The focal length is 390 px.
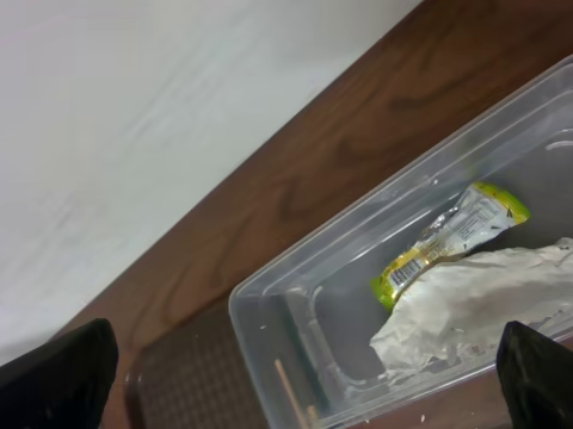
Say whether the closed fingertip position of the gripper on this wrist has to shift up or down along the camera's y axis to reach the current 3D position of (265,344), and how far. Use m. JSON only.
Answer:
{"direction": "down", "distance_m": 0.087}

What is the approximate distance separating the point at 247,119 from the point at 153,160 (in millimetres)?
110

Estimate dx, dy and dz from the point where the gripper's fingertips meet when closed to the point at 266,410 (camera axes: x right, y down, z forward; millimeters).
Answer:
(-19, 119, 208)

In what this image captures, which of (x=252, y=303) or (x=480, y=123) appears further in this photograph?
(x=252, y=303)

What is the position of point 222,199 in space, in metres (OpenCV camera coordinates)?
(-0.081, -0.019, 0.501)

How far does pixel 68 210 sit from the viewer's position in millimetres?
437

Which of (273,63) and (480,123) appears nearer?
(480,123)

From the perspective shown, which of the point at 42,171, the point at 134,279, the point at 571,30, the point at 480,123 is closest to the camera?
the point at 480,123

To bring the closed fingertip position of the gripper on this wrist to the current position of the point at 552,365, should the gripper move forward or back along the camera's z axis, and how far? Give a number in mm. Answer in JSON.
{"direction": "back", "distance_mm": 21}

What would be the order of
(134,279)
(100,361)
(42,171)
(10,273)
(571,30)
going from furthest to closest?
(134,279) → (10,273) → (42,171) → (571,30) → (100,361)

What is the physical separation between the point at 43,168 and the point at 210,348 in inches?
10.75

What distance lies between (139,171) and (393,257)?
0.28 meters

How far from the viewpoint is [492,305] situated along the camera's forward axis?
0.29 metres

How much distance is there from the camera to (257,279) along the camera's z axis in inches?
12.72

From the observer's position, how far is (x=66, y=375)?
7.9 cm

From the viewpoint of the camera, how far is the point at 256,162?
47.4cm

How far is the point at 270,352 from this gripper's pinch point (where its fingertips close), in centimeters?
29.3

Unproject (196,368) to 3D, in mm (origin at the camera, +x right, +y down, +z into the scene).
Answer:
(-113, 195, 493)

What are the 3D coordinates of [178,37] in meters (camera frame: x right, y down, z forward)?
(-0.085, -0.140, 0.307)

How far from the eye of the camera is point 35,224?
43.4 centimetres

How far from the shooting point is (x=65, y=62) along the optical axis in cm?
29.0

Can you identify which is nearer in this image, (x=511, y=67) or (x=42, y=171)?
(x=511, y=67)

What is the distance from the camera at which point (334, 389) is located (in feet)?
1.24

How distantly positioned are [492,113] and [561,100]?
0.171ft

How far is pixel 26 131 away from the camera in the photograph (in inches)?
12.93

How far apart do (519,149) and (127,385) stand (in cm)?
57.4

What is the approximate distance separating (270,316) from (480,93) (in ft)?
0.93
